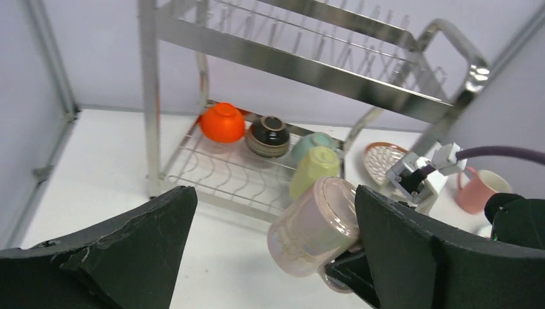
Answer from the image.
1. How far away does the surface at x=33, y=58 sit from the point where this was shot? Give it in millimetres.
572
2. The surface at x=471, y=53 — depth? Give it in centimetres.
32.2
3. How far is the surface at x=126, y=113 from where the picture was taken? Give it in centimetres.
72.1
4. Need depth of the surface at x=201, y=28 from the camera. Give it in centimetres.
31.1
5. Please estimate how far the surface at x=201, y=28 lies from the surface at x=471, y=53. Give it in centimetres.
31.3
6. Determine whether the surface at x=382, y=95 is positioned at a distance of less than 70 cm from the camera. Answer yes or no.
Yes.
